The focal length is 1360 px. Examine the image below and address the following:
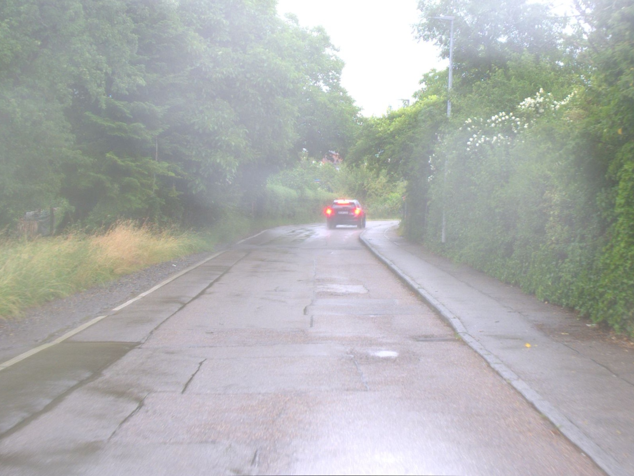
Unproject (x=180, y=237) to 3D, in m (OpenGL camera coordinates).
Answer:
(-3.95, 0.01, -39.47)

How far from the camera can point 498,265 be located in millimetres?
26907

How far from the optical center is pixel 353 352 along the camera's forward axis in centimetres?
1404

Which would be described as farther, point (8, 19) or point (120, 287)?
point (8, 19)

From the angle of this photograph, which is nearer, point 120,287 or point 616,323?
point 616,323

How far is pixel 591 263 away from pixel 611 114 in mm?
1907

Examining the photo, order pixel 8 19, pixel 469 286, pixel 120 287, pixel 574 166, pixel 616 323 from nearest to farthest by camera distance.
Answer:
pixel 616 323
pixel 574 166
pixel 469 286
pixel 120 287
pixel 8 19

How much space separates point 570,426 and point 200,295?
13810 millimetres

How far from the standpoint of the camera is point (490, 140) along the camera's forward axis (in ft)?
89.3

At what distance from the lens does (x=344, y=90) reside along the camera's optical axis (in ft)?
199

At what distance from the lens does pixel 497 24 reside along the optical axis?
3452cm

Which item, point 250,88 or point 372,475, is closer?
point 372,475

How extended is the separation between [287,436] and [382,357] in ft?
15.6

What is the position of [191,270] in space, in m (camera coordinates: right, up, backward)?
(-2.72, -0.71, -29.45)

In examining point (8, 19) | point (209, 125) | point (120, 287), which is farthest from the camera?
point (209, 125)

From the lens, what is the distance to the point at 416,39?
123 ft

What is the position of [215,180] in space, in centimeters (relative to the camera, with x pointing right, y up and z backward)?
(-304, 171, -4088)

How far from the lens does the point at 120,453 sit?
853cm

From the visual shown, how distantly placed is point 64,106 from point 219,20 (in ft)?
29.5

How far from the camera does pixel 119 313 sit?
63.8 feet

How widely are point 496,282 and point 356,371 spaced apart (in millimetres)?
12175

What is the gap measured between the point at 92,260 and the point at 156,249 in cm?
891

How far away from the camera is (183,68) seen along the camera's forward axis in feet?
137
